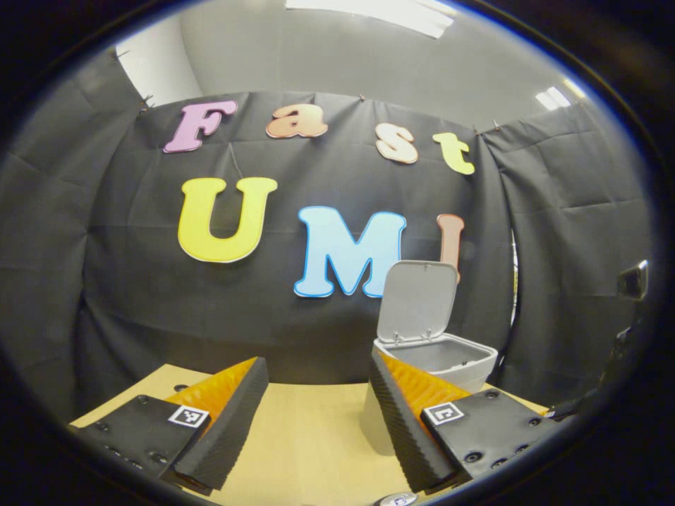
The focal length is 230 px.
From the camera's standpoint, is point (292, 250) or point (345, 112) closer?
point (292, 250)

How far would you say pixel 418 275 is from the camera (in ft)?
1.708

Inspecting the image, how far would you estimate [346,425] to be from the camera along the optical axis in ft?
1.421

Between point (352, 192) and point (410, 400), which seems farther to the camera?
point (352, 192)

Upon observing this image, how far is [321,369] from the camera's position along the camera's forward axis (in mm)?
704

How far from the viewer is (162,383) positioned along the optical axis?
442 mm

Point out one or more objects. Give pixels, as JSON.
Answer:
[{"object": "tabletop", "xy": [301, 436]}, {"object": "pop can", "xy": [396, 500]}]

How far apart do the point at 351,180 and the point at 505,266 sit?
0.931 metres

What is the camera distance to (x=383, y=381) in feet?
0.340

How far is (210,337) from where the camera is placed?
633mm

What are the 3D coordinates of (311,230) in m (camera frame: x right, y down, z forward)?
(-0.089, -0.088, 0.754)

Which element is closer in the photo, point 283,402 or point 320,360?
point 283,402

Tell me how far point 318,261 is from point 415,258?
1.239ft

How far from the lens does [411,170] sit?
0.919 m

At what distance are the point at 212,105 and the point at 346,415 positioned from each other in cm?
152.5

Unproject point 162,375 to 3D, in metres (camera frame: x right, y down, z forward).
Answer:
(-0.599, 0.488, 0.489)

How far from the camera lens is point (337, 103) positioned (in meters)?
0.894

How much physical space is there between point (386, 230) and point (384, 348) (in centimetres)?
49.7
